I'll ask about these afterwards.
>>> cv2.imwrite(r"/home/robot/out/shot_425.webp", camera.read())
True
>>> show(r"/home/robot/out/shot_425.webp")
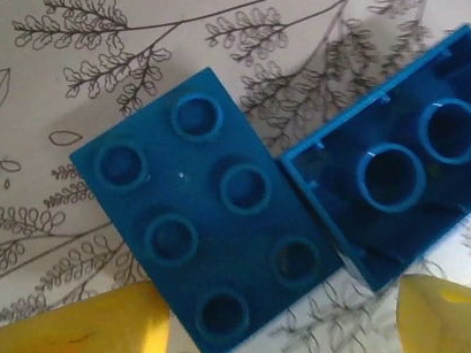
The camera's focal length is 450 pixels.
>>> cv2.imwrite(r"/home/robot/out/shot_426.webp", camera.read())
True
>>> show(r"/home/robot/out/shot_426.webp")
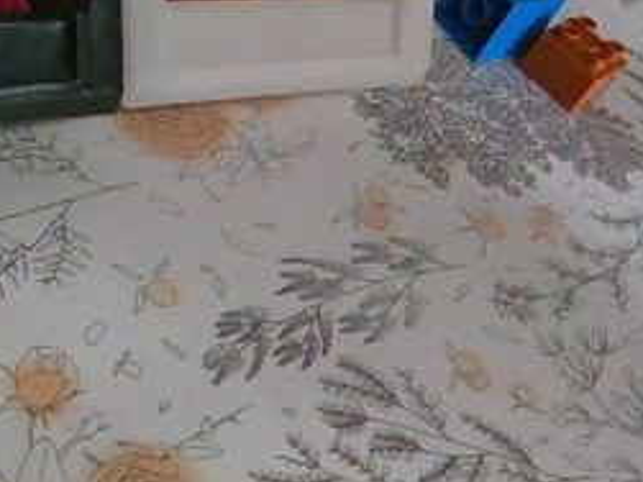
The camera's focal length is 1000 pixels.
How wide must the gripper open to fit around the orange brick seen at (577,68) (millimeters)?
35 mm

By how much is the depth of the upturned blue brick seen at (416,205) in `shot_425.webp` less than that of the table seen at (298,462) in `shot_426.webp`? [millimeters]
171 mm

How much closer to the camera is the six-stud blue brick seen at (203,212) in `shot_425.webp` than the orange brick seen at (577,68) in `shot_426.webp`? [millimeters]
329 mm

